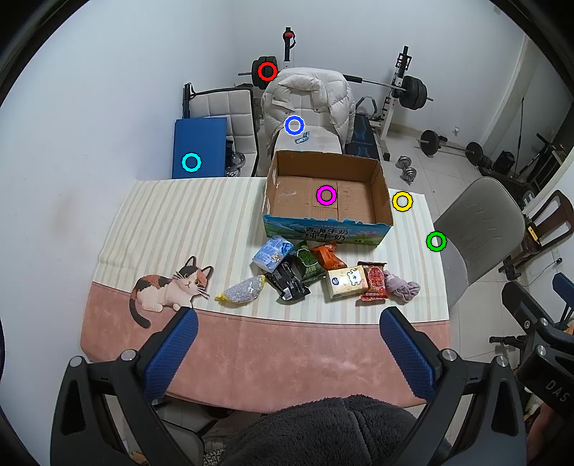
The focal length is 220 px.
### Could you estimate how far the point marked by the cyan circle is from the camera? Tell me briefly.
The camera is 98.3cm from the point marked by the cyan circle.

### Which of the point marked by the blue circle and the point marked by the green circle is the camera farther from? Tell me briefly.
The point marked by the blue circle lies farther out.

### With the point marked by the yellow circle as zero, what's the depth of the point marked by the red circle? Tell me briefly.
That's about 58.3cm.

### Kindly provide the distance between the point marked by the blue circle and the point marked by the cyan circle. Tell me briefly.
73.4cm

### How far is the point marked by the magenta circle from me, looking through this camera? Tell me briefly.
I'd estimate 68.5cm.

